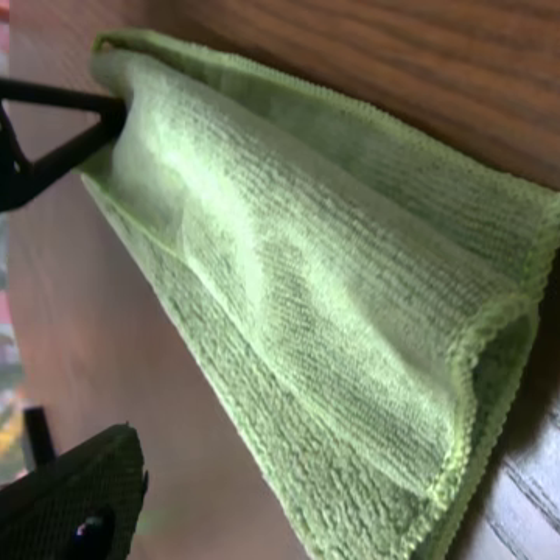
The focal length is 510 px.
Query: Estimate the sideways and vertical offset of the light green cloth located at x=343, y=251 from the gripper's line of sight.
Result: left by 0.002 meters and up by 0.029 meters
Query: How far in front of the tool tip does the light green cloth located at x=343, y=251 sit along the gripper's pointing direction, ignoring sideways offset?
Result: 0.035 meters
